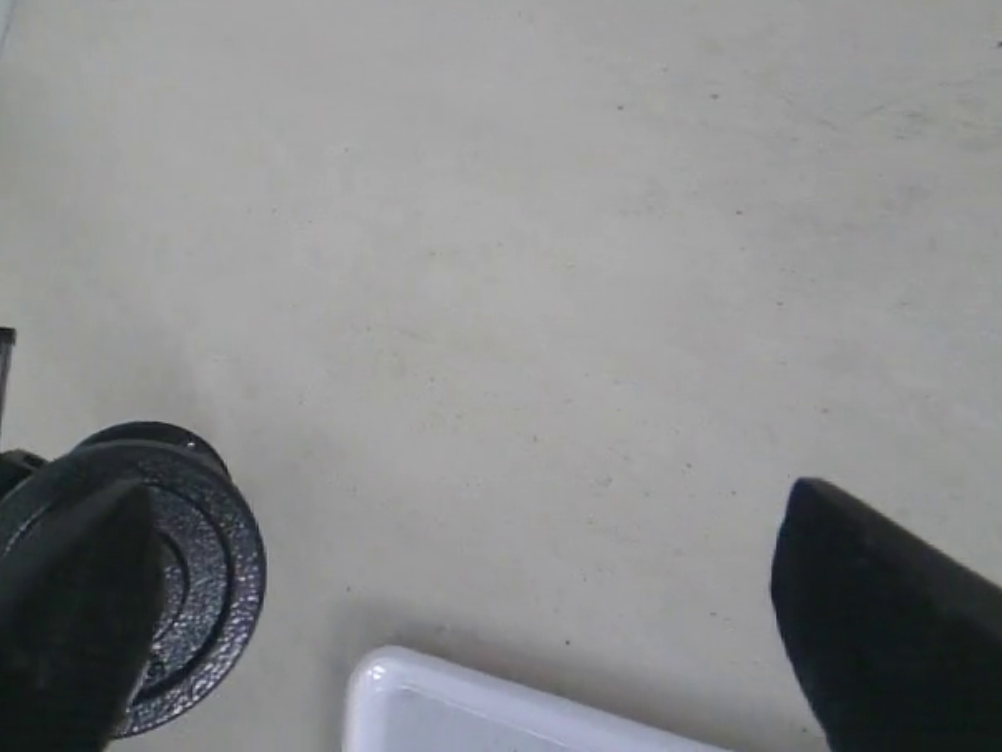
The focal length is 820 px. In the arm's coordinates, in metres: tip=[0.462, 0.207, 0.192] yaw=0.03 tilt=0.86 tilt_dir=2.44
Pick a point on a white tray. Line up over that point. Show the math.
White tray: pixel (410, 701)
Spot straight below the gripper: (851, 500)
Error right in the picture ≈ -0.193 m
Error up in the picture ≈ -0.096 m
Picture right, in the arm's axes = (cos(yaw), sin(yaw)) = (cos(0.03), sin(0.03)) = (1.000, 0.030)
Picture up, in the arm's axes = (-sin(yaw), cos(yaw)) = (-0.030, 1.000)
Move = error right · picture right + error up · picture up = -0.193 · (1.000, 0.030) + (-0.096) · (-0.030, 1.000) = (-0.190, -0.102) m
New position = tip + move = (0.462, 0.207) + (-0.190, -0.102) = (0.272, 0.105) m
Length of the move = √((-0.190)² + (-0.102)²) = 0.216 m
Lined up to begin with (within 0.02 m)? 0.216 ≥ 0.02, so no
